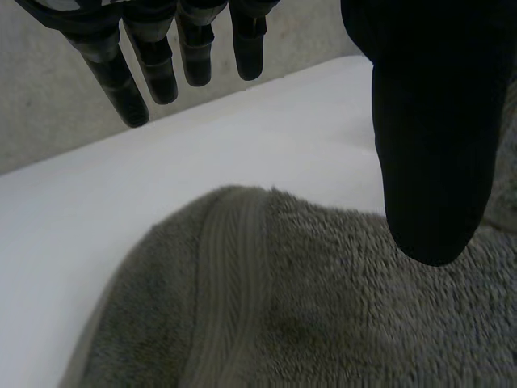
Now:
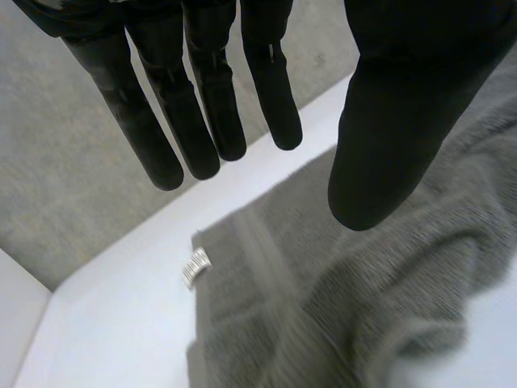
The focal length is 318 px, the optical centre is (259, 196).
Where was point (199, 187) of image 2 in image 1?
[63, 159]
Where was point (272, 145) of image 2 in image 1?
[160, 133]
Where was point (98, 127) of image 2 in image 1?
out of view
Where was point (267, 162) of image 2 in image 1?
[150, 148]
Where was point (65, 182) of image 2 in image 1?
out of view
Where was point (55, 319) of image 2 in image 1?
out of view
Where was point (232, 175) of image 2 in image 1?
[107, 152]
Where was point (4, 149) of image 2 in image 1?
out of view
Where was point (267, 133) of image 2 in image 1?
[158, 121]
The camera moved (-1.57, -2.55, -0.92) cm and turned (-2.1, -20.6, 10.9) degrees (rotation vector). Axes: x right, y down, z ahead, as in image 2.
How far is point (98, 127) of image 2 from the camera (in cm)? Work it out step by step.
Same point in image 1: out of view, so can't triangulate
Estimated depth: about 62.2 cm
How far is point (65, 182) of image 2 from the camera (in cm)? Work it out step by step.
Same point in image 1: out of view, so can't triangulate
Estimated depth: about 62.1 cm
